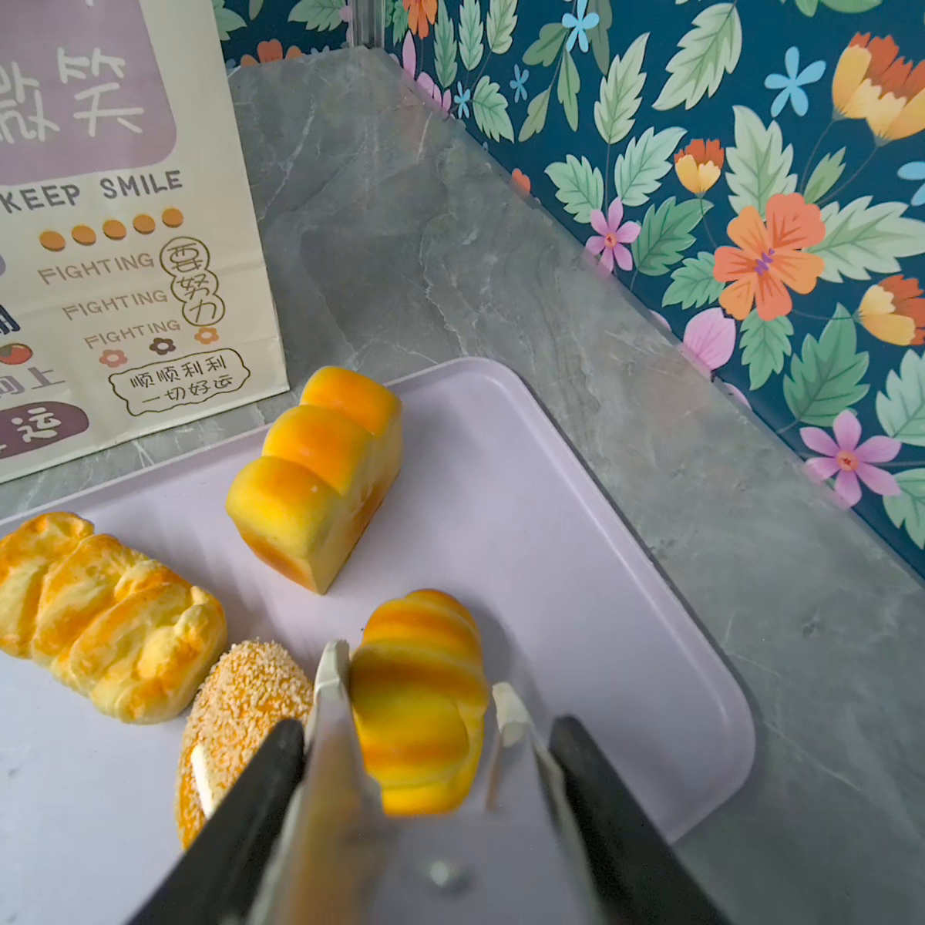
Question: What's the left-right separation from the fingertips to the lilac tray seen at <0, 804>? Reply in plain English.
Answer: It's 7.1 in left.

Question: I need to center on the ridged golden shell-like bun seen at <88, 608>. Shift left or right? Reply in plain English.
Answer: Left, that's it.

Question: would 2 in of forward travel leave the gripper short of the ridged golden shell-like bun seen at <88, 608>
Answer: yes

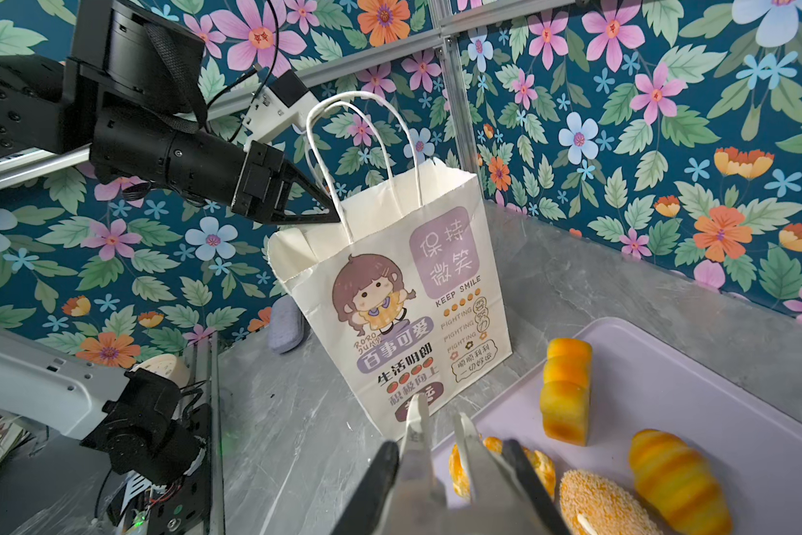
Question: What's the left-right separation from the fingertips to the lilac tray seen at <783, 472>? Reply in plain English.
Answer: It's 12.8 in right.

Question: would 2 in of forward travel leave the gripper short of the lilac tray seen at <783, 472>
Answer: yes

